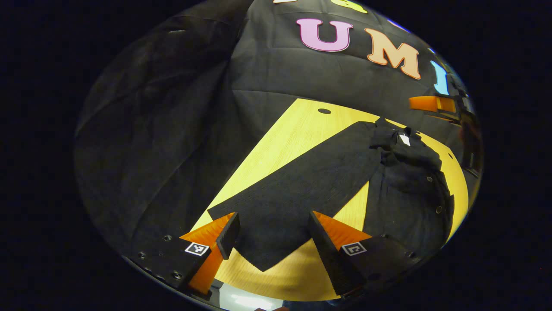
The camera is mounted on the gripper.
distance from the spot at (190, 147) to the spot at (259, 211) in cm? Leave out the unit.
49.8

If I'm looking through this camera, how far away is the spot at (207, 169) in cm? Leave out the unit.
62.4

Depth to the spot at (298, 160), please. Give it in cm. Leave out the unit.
25.3

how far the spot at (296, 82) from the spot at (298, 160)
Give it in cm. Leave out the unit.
59.8

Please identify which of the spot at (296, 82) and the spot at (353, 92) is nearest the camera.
spot at (353, 92)

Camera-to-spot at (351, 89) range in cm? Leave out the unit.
53.4

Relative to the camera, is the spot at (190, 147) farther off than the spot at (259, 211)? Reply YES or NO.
YES.

